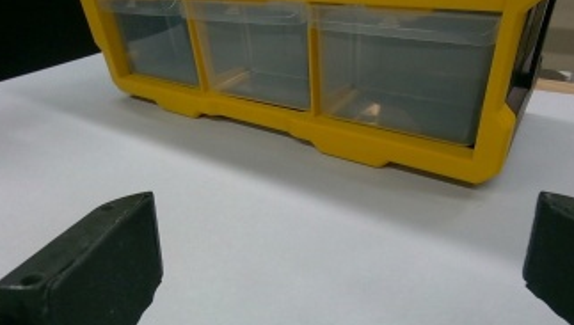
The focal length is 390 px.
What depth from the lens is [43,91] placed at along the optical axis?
0.481m

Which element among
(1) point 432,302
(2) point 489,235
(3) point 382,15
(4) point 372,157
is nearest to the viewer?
(1) point 432,302

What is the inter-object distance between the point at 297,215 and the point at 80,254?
0.178m

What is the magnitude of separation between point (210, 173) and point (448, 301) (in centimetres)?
18.3

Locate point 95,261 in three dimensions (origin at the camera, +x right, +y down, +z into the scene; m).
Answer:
(-0.032, 0.017, 0.066)

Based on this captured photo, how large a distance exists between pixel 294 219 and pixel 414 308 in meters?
0.089

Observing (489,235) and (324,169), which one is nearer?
(489,235)

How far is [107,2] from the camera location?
37.9 centimetres

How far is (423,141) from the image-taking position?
0.252 meters

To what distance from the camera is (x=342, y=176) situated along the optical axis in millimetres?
268

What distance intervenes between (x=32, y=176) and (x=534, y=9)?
0.357 m

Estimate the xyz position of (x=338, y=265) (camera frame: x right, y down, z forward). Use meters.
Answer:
(0.027, 0.054, 0.198)

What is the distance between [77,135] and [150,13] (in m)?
0.129

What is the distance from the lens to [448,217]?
22.1cm

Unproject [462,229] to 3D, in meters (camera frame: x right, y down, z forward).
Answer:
(0.100, 0.038, 0.211)

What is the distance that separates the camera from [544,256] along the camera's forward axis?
0.086m

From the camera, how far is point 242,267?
0.666 ft

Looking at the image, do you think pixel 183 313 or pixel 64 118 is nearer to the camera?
pixel 183 313

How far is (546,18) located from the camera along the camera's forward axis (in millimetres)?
239

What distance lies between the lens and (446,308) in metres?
0.169

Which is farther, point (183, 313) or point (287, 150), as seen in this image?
point (287, 150)

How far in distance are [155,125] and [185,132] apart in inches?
1.57

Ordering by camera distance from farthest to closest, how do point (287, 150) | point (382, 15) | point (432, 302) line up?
point (287, 150) > point (382, 15) > point (432, 302)
